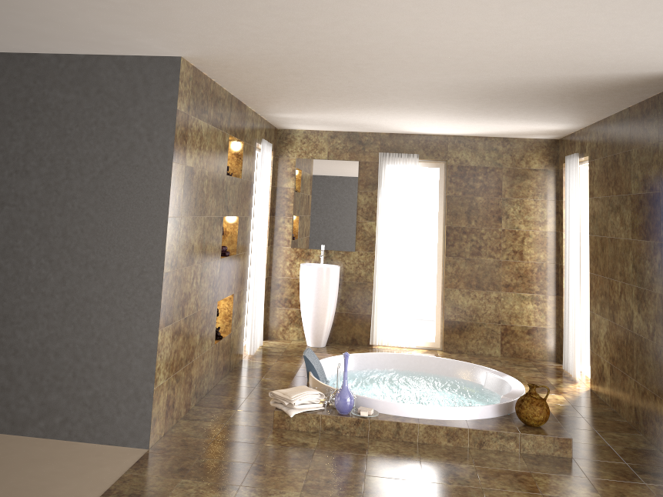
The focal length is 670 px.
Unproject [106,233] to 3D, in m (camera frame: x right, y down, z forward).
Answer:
(-1.47, -0.10, 4.38)

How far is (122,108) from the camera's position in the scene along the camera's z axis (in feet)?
14.2

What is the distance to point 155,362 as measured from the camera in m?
4.39

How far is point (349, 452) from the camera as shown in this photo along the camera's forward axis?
15.1 feet

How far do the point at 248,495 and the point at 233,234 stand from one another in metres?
2.92

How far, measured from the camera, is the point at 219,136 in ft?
17.7

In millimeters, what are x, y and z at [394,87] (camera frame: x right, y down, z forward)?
(493, -1235, 5038)

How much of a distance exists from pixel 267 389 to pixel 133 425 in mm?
1697

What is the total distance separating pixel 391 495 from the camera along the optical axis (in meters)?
3.99

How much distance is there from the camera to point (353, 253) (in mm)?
8074

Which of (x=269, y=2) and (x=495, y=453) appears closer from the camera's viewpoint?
(x=269, y=2)

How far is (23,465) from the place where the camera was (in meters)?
4.03

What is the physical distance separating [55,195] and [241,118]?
2176 millimetres

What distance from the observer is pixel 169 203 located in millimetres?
4344

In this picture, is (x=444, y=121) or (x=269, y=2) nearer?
(x=269, y=2)

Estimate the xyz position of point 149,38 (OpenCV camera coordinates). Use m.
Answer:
(-1.10, -1.25, 3.82)

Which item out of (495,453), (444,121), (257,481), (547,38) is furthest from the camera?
(444,121)

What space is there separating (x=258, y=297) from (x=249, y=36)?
159 inches

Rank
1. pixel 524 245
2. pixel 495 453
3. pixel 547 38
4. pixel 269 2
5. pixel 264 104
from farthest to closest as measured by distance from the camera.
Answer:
1. pixel 524 245
2. pixel 264 104
3. pixel 495 453
4. pixel 547 38
5. pixel 269 2

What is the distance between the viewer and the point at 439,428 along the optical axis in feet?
16.0

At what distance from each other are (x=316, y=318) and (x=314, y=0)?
515 cm

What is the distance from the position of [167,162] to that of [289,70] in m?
1.08

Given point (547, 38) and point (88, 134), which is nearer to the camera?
point (547, 38)
